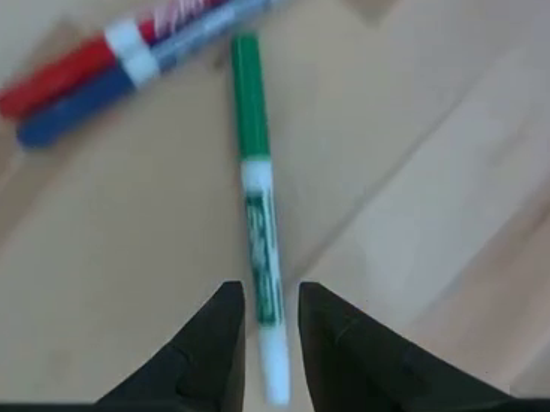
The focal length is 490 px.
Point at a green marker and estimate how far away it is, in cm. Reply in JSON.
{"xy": [247, 67], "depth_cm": 17.5}
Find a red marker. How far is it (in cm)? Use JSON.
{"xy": [130, 35], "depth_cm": 17.2}
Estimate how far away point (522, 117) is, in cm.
18.3
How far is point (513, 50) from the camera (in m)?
0.183
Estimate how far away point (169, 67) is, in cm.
18.1
